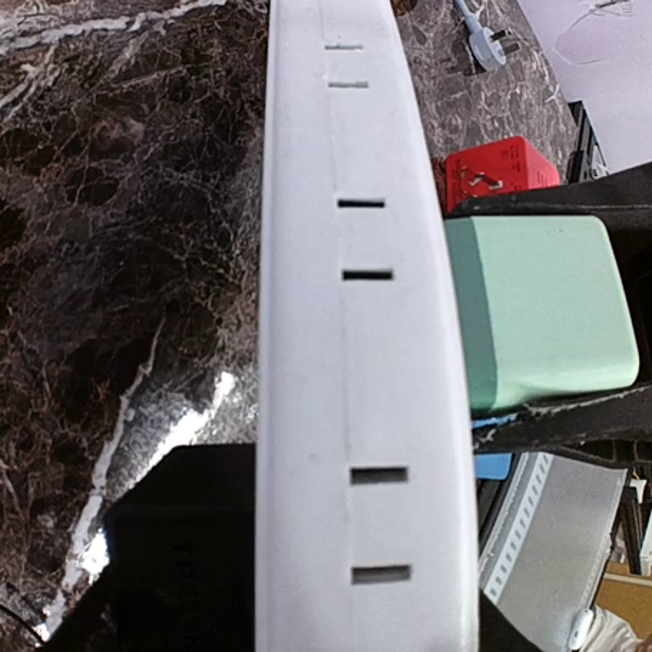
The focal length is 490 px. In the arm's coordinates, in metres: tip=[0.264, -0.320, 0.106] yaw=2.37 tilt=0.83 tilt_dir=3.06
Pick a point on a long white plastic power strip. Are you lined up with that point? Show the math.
Long white plastic power strip: at (368, 550)
Spot straight below the gripper: (125, 479)
Gap right in the picture ≈ -0.017 m (measured parallel to the ground, though from here the point appears right of the landing spot)
Gap up in the picture ≈ 0.021 m (measured parallel to the ground, though from here the point appears below the landing spot)
Picture right, in the arm's axes = (cos(yaw), sin(yaw)) = (cos(2.37), sin(2.37)) = (-0.717, 0.697)
Picture up, in the arm's axes = (-sin(yaw), cos(yaw)) = (-0.697, -0.717)
Move = gap right * picture right + gap up * picture up = -0.017 * (-0.717, 0.697) + 0.021 * (-0.697, -0.717) = (-0.002, -0.027) m
Target = tip + move = (0.264, -0.320) + (-0.002, -0.027) = (0.262, -0.347) m
Distance to move = sqrt((-0.002)^2 + (-0.027)^2) = 0.027 m
Lined up (within 0.02 m)? 0.027 >= 0.02, so no
